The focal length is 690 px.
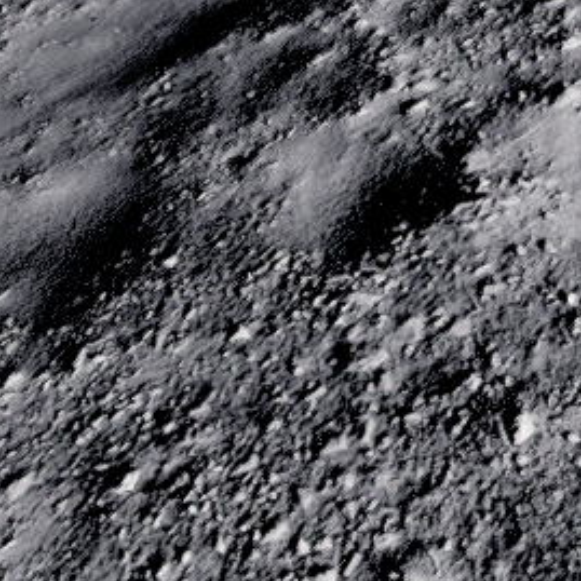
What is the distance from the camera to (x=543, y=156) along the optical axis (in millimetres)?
2661

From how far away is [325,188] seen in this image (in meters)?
2.76

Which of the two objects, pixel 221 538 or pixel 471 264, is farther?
pixel 471 264

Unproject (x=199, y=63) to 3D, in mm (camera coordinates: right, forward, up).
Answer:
(-494, 3727, 1129)

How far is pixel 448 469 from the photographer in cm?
181

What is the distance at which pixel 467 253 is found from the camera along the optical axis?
2.37 meters

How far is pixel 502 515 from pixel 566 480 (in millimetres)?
182

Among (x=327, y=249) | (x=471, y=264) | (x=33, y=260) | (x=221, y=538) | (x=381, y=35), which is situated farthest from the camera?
(x=381, y=35)

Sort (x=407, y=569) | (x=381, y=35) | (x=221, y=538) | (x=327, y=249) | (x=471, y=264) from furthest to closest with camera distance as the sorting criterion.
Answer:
(x=381, y=35) → (x=327, y=249) → (x=471, y=264) → (x=221, y=538) → (x=407, y=569)

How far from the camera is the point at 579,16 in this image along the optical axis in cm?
328

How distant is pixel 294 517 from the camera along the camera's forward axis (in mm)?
1768

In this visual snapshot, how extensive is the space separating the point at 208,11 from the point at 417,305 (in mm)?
2639

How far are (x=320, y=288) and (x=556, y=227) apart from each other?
0.76 metres

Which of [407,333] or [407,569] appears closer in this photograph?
[407,569]

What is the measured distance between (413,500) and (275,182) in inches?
59.0

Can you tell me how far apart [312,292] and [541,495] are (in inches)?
38.1

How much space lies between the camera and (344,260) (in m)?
2.45

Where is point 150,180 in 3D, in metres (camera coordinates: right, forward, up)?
(-0.63, 3.05, 0.46)

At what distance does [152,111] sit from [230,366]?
5.80ft

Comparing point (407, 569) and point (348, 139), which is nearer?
point (407, 569)

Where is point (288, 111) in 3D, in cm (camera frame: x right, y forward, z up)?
(-4, 322, 76)

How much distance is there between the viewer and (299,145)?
9.86ft

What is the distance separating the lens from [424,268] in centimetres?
236
